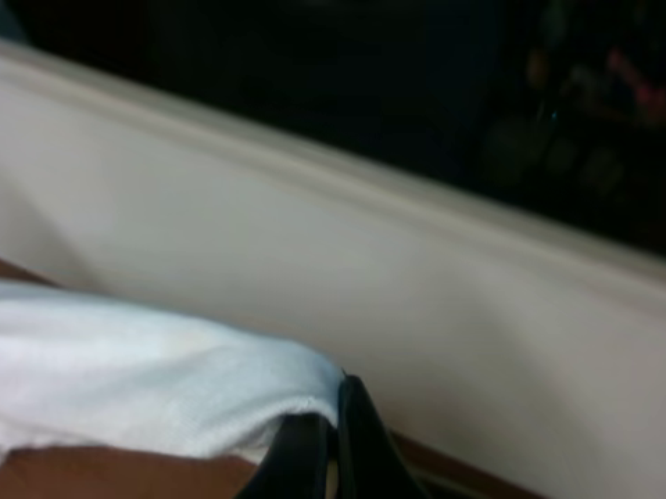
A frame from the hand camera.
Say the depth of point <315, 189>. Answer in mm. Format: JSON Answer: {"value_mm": 475}
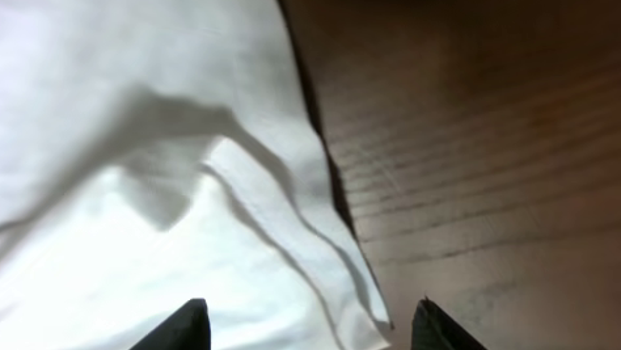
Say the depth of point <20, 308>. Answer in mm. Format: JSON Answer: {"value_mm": 201}
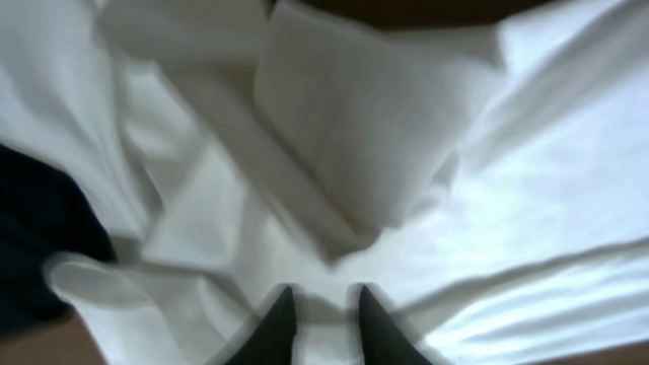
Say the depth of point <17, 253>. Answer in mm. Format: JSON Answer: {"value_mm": 142}
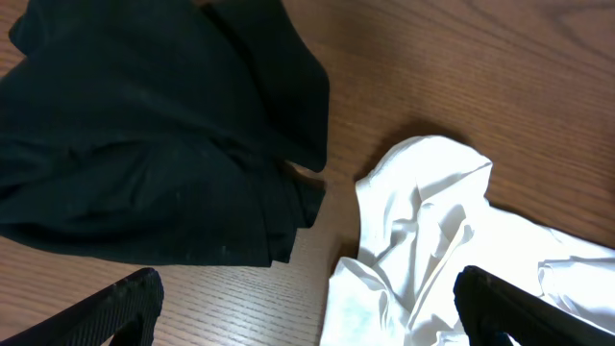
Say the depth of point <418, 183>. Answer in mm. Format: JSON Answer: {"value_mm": 306}
